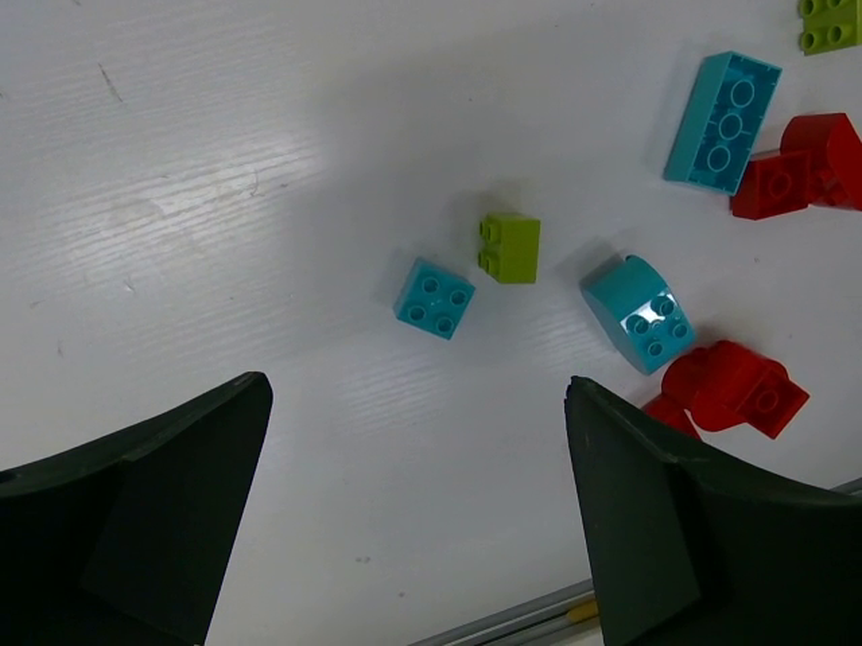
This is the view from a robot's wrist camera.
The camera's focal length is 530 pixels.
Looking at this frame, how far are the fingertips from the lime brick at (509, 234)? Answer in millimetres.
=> 129 mm
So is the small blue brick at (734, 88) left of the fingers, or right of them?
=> right
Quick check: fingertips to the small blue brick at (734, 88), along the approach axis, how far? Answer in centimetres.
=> 17.5 cm
